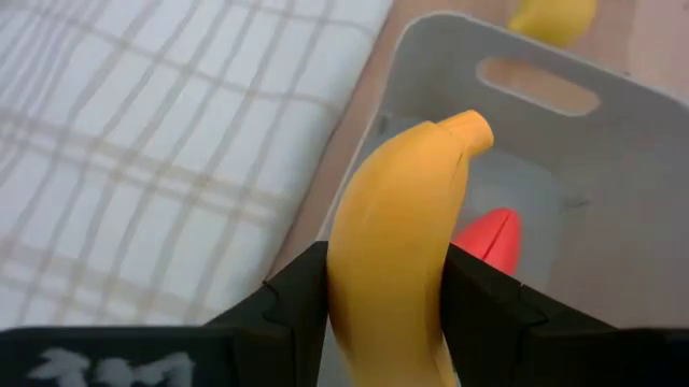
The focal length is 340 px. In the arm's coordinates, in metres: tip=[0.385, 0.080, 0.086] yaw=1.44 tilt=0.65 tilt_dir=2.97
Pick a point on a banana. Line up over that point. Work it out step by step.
Banana: pixel (398, 242)
Going straight down, the gripper lands at: (379, 251)
Gap right in the image ≈ 0.002 m
Gap up in the image ≈ -0.001 m
Image right, in the arm's axes = (cos(yaw), sin(yaw)) = (cos(1.44), sin(1.44)) = (0.130, 0.991)
Image up, in the arm's axes = (-sin(yaw), cos(yaw)) = (-0.991, 0.130)
Move = gap right * image right + gap up * image up = 0.002 * (0.130, 0.991) + (-0.001) * (-0.991, 0.130) = (0.001, 0.002) m
Goal = tip + move = (0.385, 0.080) + (0.001, 0.002) = (0.386, 0.082) m
Length of the move = sqrt(0.001^2 + 0.002^2) = 0.002 m
Lined up before moving (within 0.02 m)? 0.002 < 0.02, so yes
